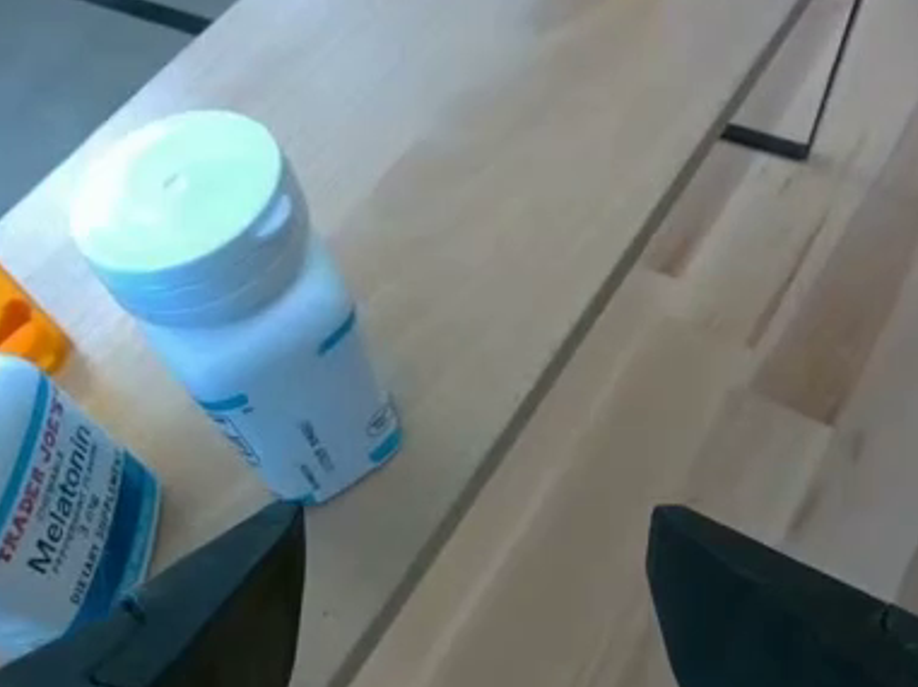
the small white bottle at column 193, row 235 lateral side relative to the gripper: Left
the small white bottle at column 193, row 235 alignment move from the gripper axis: 0.05 m left, 0.04 m up
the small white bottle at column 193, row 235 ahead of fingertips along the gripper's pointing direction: 0.03 m
